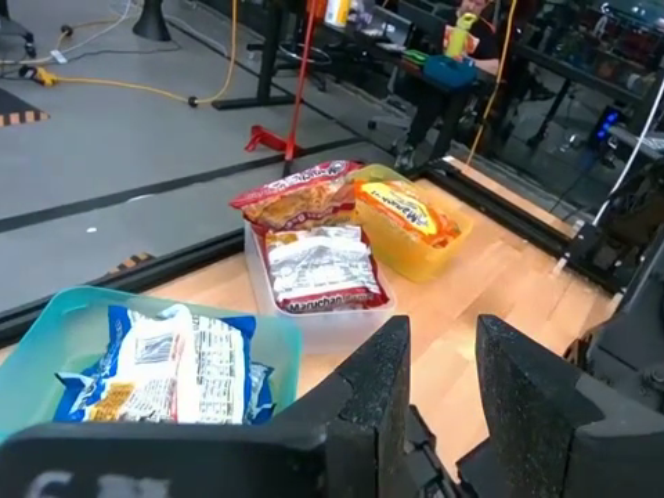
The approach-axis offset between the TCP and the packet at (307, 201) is 14.3 in.
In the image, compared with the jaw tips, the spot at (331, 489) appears lower.
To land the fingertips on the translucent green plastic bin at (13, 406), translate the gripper 10.2 in left, 5.3 in down and 5.3 in forward.
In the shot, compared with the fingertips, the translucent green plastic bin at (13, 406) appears lower.
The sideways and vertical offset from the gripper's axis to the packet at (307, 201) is 4.3 in left and 2.1 in down.
